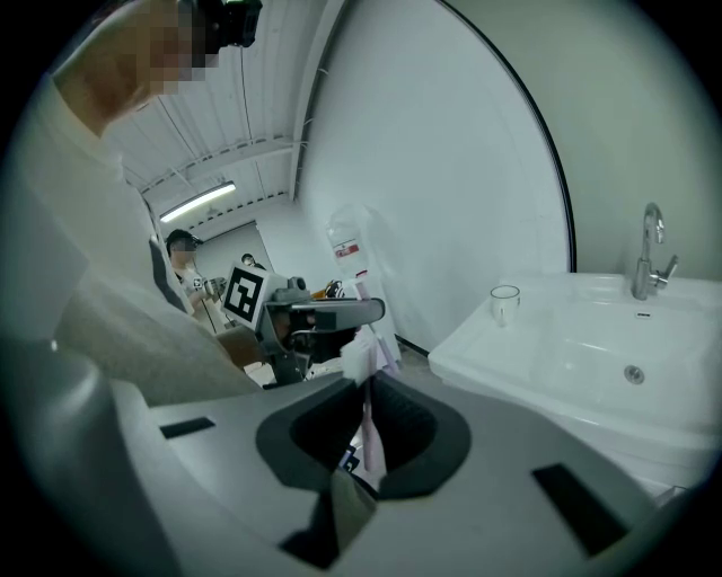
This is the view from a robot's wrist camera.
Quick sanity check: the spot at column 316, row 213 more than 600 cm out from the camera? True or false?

false

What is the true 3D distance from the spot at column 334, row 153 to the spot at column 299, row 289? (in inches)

Estimated: 68 in.

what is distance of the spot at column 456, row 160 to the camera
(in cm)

I'd estimate 56 cm.

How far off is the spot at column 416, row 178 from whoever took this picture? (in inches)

The camera is 31 in from the spot at column 416, row 178.

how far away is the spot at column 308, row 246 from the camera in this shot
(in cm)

It's 365 cm away.

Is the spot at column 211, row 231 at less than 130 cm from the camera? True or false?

false

